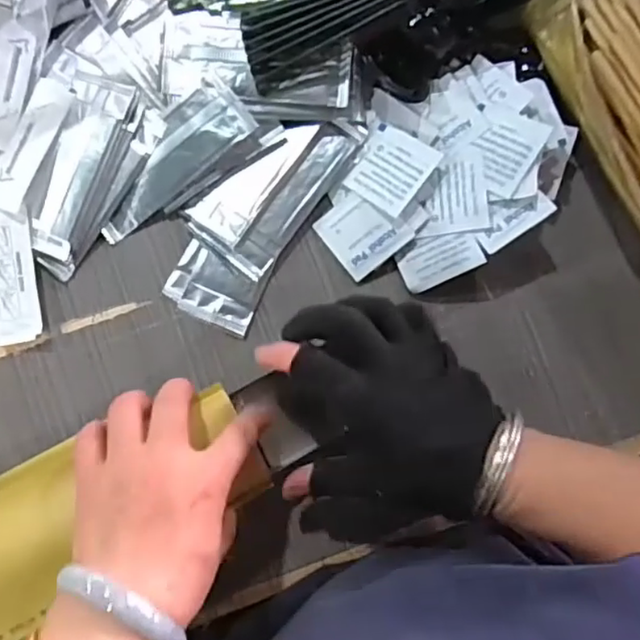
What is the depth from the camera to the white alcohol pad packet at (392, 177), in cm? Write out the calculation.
Edges: (411, 135), (369, 203)
True size across the view ≈ 5.2 cm
Apparent size = sqrt((411 - 369)^2 + (203 - 135)^2) = 80 px
Focal length ≈ 620 px
Distance from the camera = focal length * true size / apparent size = 620 * 5.2 / 80 = 40.3 cm
